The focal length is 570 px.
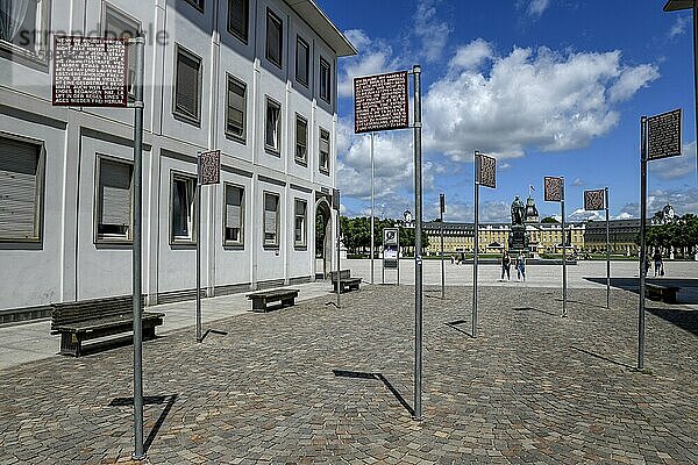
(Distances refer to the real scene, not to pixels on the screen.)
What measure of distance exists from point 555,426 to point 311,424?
2382 mm

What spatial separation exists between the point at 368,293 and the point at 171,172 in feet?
29.7

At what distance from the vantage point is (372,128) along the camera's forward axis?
225 inches

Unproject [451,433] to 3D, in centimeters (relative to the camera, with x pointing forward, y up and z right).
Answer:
(530, -187, 96)

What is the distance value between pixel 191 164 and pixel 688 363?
1536 cm

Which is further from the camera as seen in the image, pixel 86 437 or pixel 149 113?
pixel 149 113

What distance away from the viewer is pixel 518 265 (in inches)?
1422

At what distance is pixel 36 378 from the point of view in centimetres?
749

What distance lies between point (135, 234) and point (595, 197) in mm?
14610

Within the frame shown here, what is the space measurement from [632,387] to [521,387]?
55.4 inches

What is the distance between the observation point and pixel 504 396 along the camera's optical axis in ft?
21.7

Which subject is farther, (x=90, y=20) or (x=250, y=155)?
(x=250, y=155)

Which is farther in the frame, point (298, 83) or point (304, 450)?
point (298, 83)

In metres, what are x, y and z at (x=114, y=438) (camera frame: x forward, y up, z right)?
(5.14, -1.86, -2.12)

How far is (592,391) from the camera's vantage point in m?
6.97

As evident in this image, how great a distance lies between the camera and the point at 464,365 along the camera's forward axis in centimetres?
841

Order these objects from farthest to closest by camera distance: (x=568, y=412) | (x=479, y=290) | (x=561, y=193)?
(x=479, y=290), (x=561, y=193), (x=568, y=412)

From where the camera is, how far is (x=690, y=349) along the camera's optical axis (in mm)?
10008

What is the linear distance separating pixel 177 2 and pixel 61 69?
1594 centimetres

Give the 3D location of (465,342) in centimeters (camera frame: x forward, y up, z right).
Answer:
(1052, -203, 216)

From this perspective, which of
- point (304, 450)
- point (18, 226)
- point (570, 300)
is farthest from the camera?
point (570, 300)

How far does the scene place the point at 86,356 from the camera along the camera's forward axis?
8930 mm

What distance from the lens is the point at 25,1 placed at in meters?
13.2
